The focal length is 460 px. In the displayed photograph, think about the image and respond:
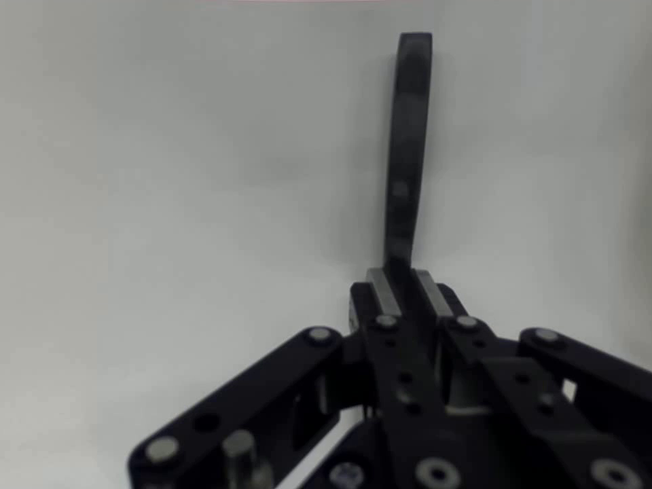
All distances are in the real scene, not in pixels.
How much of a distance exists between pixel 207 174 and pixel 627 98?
142 millimetres

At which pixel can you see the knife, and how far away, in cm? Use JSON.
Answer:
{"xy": [408, 147], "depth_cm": 15.0}

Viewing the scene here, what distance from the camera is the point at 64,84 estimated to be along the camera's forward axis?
5.71 inches

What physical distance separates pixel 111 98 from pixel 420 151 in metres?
0.101

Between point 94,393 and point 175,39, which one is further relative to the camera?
point 94,393

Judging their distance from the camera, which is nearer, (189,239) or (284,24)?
(284,24)

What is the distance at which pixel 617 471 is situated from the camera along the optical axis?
72mm

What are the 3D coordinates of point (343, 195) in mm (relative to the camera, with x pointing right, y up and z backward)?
(6, 17, -163)

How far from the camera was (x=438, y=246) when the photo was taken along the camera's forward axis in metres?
0.172

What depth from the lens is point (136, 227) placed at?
0.533ft

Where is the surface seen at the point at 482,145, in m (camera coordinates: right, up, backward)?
(0.053, 0.034, -0.160)

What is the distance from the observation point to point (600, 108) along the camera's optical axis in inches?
6.21

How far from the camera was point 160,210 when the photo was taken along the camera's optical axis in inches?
6.33

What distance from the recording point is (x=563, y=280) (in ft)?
0.588

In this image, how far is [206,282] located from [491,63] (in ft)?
0.403

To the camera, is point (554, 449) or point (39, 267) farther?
point (39, 267)

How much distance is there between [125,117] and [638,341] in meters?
0.209

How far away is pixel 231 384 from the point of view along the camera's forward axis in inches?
3.89
